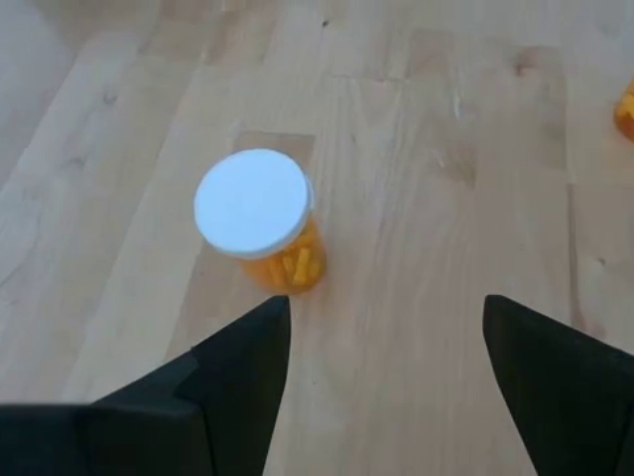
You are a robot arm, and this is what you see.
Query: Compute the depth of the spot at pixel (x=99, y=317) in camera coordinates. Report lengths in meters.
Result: 0.228 m
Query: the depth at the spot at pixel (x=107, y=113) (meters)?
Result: 0.290 m
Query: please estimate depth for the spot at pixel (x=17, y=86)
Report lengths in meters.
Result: 0.316 m
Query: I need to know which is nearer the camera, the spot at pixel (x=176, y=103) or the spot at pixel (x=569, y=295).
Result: the spot at pixel (x=569, y=295)
